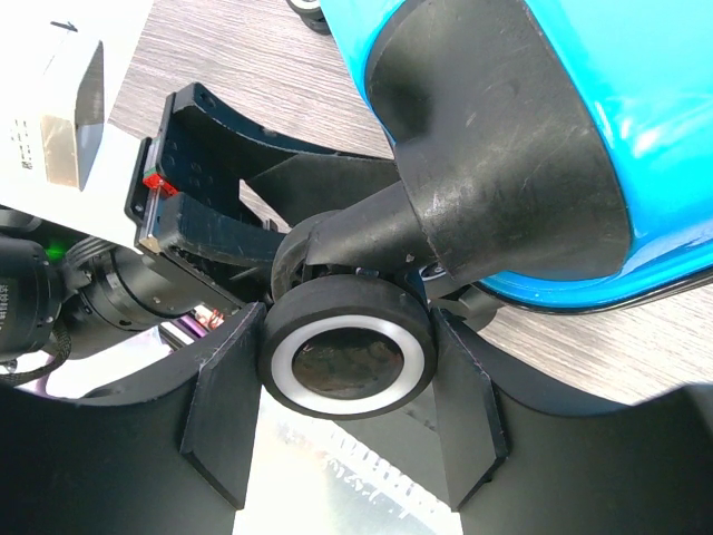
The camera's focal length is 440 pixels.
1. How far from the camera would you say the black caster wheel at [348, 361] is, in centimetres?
12.9 cm
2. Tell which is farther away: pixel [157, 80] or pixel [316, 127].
pixel [157, 80]
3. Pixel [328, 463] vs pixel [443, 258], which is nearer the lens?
pixel [443, 258]
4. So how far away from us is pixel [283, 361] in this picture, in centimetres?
13.0 cm
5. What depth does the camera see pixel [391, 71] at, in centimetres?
10.8 cm
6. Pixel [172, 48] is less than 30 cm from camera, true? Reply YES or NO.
NO
